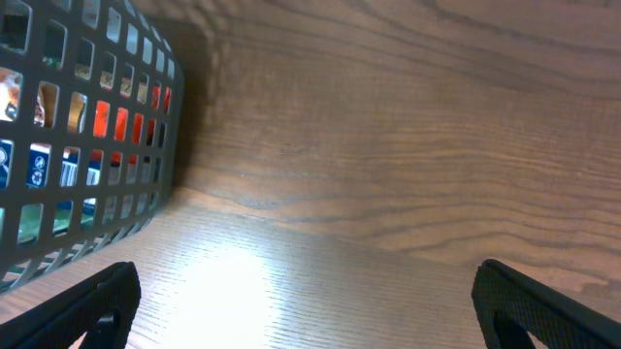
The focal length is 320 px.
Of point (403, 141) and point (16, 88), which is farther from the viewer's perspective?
point (403, 141)

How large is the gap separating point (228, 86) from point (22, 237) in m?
0.244

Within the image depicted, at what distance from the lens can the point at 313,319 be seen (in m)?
0.347

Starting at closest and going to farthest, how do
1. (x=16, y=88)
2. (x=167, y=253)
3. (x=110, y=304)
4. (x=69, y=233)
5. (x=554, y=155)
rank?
(x=110, y=304) < (x=16, y=88) < (x=69, y=233) < (x=554, y=155) < (x=167, y=253)

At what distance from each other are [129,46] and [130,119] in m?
0.058

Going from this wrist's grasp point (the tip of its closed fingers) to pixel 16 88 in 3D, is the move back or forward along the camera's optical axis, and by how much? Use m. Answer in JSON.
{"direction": "forward", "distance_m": 0.072}

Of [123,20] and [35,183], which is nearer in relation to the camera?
[35,183]

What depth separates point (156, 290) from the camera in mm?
373

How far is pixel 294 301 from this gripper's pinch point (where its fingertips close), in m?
0.278

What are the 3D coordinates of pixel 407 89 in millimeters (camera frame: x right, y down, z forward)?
(107, -90, 339)

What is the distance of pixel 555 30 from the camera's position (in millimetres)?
320

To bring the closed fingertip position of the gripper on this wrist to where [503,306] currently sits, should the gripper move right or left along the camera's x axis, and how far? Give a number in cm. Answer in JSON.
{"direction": "right", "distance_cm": 4.5}

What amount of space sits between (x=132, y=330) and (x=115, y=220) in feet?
0.691

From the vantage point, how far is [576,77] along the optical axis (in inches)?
12.47

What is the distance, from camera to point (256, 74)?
14.29 inches

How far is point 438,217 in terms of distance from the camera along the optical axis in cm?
33.2

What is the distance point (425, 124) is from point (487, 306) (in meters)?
0.284

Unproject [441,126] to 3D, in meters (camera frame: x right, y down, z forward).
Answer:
(0.142, -0.049, 0.334)

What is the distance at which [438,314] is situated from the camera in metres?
0.330

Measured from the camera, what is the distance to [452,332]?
32.7 cm

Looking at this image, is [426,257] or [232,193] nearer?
[426,257]

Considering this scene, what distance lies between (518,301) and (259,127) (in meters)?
0.318

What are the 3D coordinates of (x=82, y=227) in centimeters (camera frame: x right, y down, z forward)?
(-16.2, 3.9, 22.4)

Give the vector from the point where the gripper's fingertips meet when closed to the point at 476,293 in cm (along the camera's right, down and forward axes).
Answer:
(4.5, -0.3, -1.2)

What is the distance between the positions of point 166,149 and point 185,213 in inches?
3.13

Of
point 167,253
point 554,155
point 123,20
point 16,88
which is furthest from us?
point 167,253

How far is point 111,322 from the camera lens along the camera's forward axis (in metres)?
0.078
